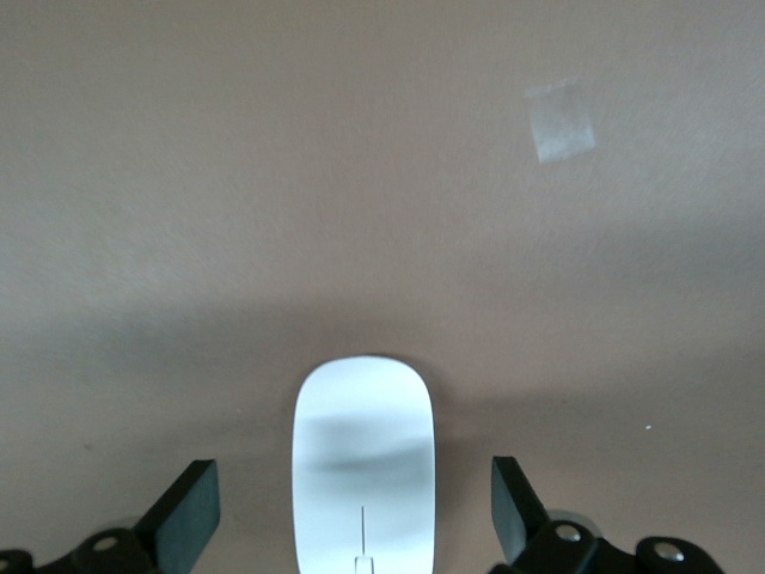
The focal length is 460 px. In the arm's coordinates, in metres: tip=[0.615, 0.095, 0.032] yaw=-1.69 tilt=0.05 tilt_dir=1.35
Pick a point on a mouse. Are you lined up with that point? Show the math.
Mouse: at (362, 464)
Going straight down, the gripper lands at: (366, 431)
Offset right in the image ≈ -0.002 m
Offset up in the image ≈ -0.014 m
Image right, in the arm's axes = (cos(yaw), sin(yaw)) = (cos(-1.69), sin(-1.69)) = (-0.119, -0.993)
Image up, in the arm's axes = (-sin(yaw), cos(yaw)) = (0.993, -0.119)
Move = offset right · image right + offset up · image up = -0.002 · (-0.119, -0.993) + (-0.014) · (0.993, -0.119) = (-0.014, 0.004) m
Target = tip + move = (0.615, 0.095) + (-0.014, 0.004) = (0.601, 0.099) m
Length of the move = √((-0.014)² + 0.004²) = 0.015 m
Lined up (within 0.02 m)? 0.015 < 0.02, so yes
